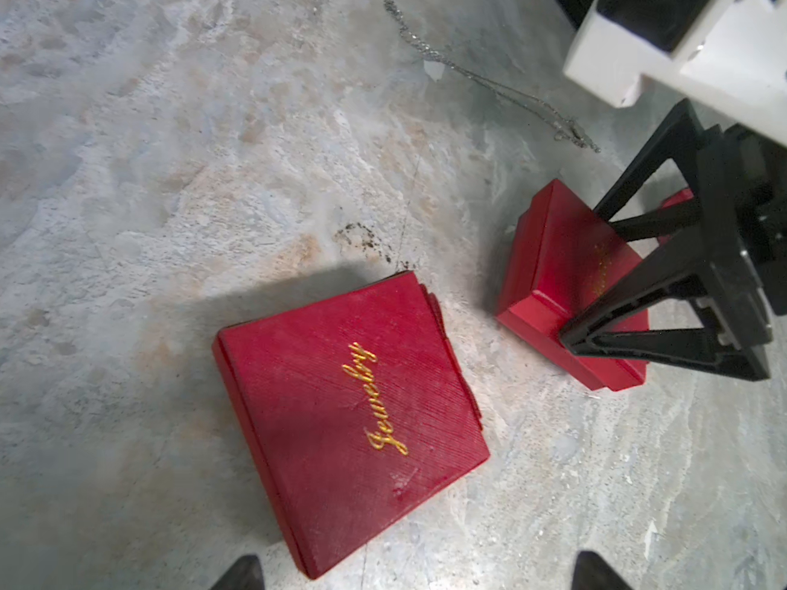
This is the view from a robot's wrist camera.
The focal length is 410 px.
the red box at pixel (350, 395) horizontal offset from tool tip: 0.025 metres to the left
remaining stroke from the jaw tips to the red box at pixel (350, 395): 0.065 metres
